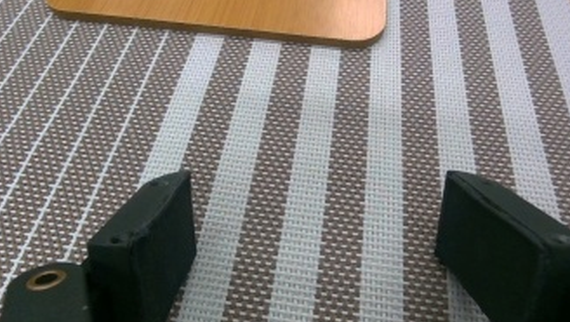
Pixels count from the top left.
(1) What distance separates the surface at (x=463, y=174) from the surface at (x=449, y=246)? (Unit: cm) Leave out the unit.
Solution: 1.7
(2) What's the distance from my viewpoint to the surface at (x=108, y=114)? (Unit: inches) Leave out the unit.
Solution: 5.1
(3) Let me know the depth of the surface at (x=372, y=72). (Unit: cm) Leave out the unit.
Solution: 13.9
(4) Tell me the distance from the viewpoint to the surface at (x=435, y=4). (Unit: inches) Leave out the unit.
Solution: 6.3
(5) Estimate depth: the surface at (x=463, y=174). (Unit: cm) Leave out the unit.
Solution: 8.7
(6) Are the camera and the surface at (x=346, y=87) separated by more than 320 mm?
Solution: No.
